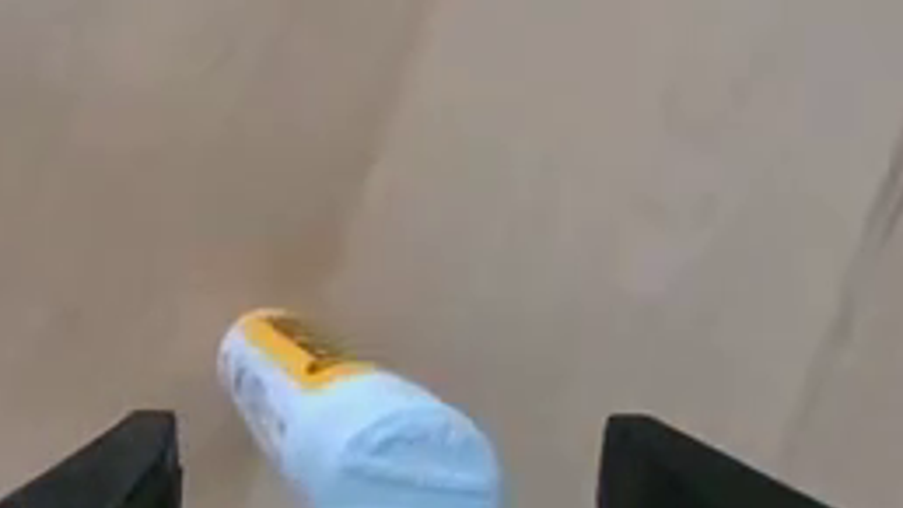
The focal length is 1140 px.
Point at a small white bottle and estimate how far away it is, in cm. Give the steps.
Location: (362, 457)
Opposite edges: (291, 482), (429, 393)
Size in pixels = sqrt((429 - 291)^2 + (482 - 393)^2) = 164 px
Real size ≈ 1.7 cm
Distance = focal length * real size / size in pixels = 1140 * 1.7 / 164 = 11.8 cm
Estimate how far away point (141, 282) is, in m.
0.180
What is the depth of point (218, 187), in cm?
18.1
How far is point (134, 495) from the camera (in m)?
0.085
